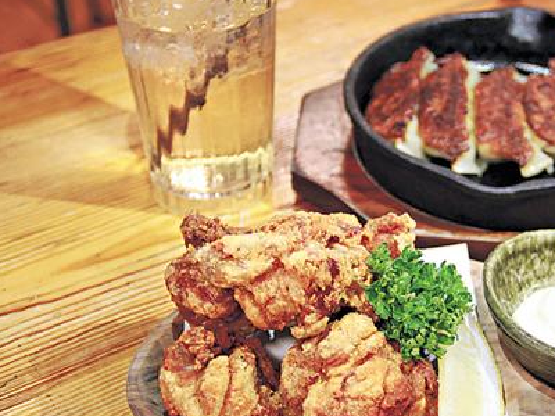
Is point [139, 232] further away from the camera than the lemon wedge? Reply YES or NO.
YES
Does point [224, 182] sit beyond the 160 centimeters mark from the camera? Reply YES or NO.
NO
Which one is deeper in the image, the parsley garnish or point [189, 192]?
Point [189, 192]
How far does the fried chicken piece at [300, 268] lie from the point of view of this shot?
56.3 centimeters
